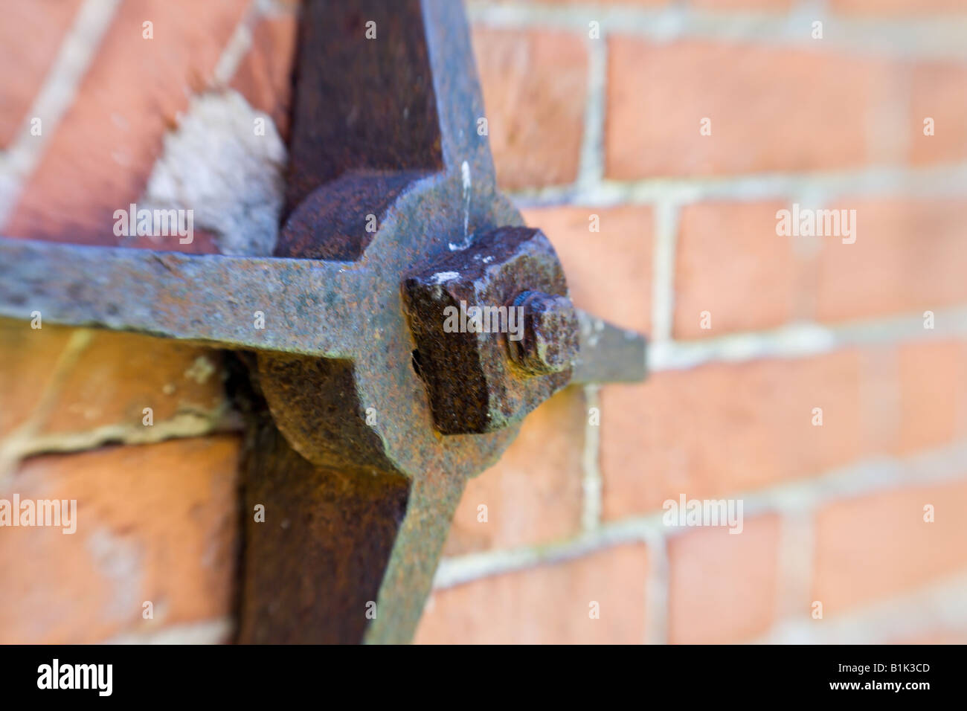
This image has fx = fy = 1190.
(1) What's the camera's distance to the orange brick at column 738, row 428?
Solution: 58.4 cm
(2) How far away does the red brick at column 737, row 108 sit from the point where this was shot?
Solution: 55.7 cm
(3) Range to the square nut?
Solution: 39.3 cm
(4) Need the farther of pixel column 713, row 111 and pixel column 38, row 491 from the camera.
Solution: Pixel column 713, row 111
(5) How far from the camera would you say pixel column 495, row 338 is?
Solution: 39.4 cm
